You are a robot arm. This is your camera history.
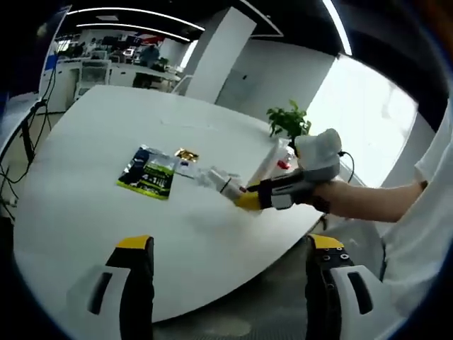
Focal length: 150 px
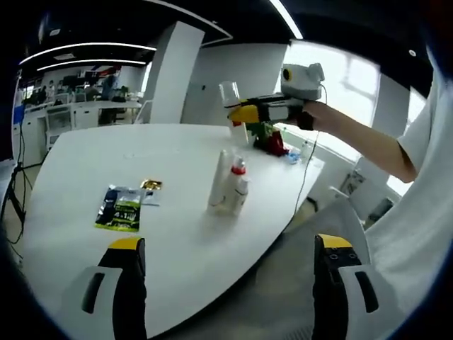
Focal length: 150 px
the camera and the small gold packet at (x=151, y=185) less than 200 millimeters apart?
No.
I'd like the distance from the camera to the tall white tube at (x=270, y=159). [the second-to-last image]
Approx. 320 millimeters.
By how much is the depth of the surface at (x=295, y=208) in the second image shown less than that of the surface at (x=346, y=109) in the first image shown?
1203 millimeters.
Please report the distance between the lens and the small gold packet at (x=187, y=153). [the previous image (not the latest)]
Approx. 440 millimeters.
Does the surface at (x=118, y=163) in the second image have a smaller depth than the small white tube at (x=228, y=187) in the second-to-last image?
No.
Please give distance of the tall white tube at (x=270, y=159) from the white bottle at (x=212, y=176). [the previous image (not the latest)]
Approx. 134 millimeters.
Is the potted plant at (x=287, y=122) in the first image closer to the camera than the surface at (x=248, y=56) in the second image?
Yes.
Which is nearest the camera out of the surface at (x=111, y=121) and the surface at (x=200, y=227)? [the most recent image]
The surface at (x=200, y=227).
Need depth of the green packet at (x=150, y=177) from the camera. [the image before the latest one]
Approx. 300 millimeters.
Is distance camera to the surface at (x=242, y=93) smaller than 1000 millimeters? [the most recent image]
No.
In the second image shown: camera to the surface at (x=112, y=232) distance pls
Approx. 230 millimeters.
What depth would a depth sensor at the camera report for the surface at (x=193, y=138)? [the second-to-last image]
Approx. 537 millimeters.
